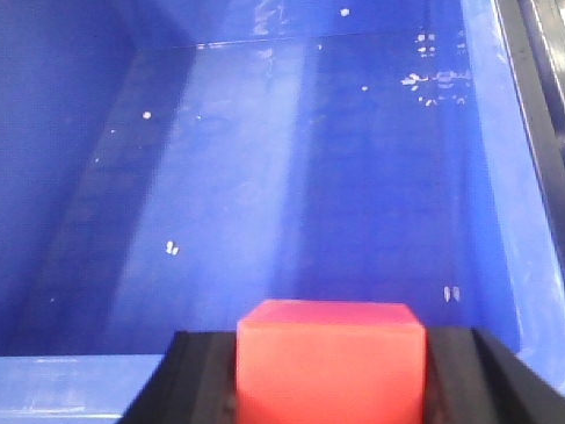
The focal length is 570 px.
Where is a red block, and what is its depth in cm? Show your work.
Location: (330, 372)
Opposite edges: (237, 405), (421, 407)
Size in pixels = √((421 − 237)² + (407 − 405)²) = 184 px
Actual size ≈ 3.2 cm
Distance from the camera = focal length × actual size ÷ size in pixels = 570 × 3.2 ÷ 184 = 9.9 cm
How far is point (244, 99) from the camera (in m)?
0.548
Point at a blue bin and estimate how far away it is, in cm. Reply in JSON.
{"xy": [201, 136], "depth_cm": 52.1}
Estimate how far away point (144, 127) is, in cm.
53.7
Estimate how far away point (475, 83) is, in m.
0.268
